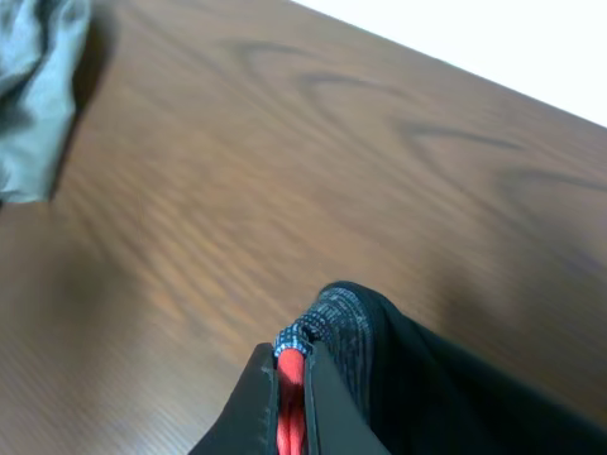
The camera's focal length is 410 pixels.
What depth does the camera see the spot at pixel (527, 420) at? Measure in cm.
25.5 centimetres
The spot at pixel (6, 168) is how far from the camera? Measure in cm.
33.5 centimetres
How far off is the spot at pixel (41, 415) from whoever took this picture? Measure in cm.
26.2 centimetres
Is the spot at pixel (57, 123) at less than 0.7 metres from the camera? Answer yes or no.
yes
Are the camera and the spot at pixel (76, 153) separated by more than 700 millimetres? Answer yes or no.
no
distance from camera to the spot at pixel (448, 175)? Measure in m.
0.345 metres
